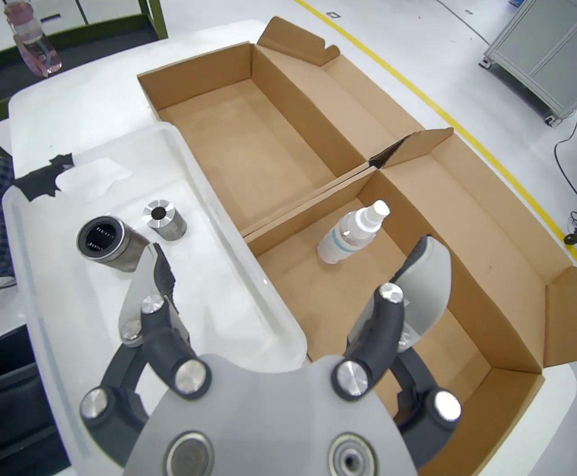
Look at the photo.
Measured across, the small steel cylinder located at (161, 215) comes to 3.6 cm.
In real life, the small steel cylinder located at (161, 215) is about 5.6 cm long.
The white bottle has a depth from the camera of 20.9 cm.
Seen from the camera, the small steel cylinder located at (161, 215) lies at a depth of 26.2 cm.
